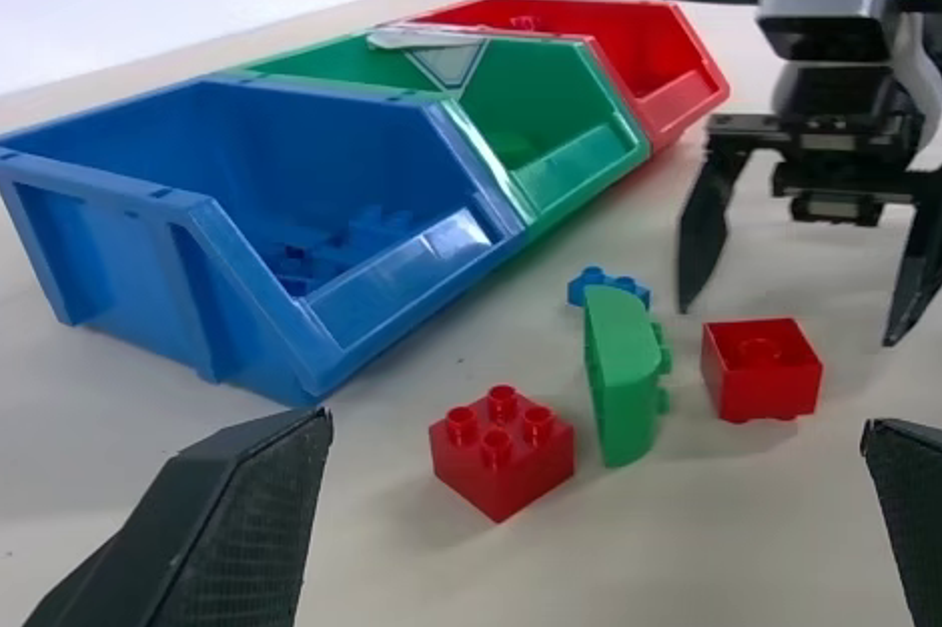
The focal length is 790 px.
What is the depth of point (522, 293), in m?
0.342
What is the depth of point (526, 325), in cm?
32.0
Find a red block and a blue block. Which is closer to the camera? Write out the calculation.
Red block: at (504, 451), depth ≈ 21.8 cm
Blue block: at (245, 285), depth ≈ 24.0 cm
Compare the depths: 21.8 < 24.0
Closer: red block
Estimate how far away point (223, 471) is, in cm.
7.4
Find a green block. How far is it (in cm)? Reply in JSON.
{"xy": [628, 355], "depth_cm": 24.2}
